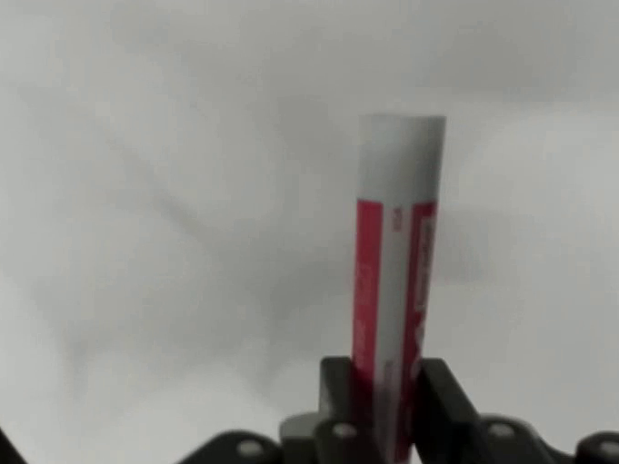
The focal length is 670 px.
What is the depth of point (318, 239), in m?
0.290
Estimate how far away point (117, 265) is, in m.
0.309
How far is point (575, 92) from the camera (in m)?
0.251
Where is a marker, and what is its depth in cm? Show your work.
Position in the image: (393, 264)
Edge pixels: (353, 291), (427, 296)
Size in pixels = √((427 - 353)² + (296 - 291)²) = 74 px
Actual size ≈ 1.7 cm
Distance = focal length × actual size / size in pixels = 670 × 1.7 / 74 = 15.4 cm
